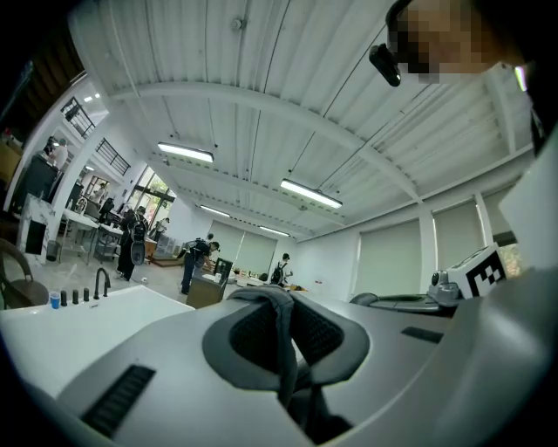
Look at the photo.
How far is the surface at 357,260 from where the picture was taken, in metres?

around 2.891m

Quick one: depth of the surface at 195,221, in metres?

around 4.643m

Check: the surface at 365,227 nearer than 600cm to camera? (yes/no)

yes

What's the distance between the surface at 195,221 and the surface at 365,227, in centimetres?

around 569.5cm

